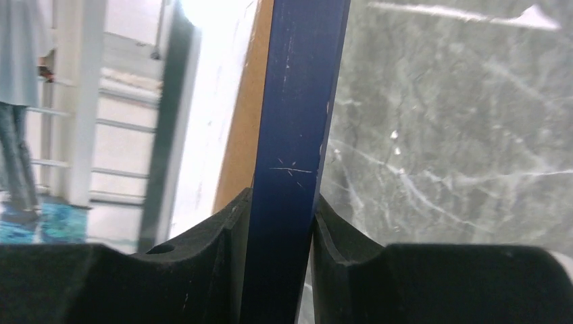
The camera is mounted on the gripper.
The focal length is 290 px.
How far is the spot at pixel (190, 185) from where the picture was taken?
Depth: 19.0 cm.
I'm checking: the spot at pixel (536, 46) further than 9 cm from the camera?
yes
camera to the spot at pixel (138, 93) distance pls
I'd say 17.8 cm.
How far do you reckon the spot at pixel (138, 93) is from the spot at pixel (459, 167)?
20.2 cm or so.
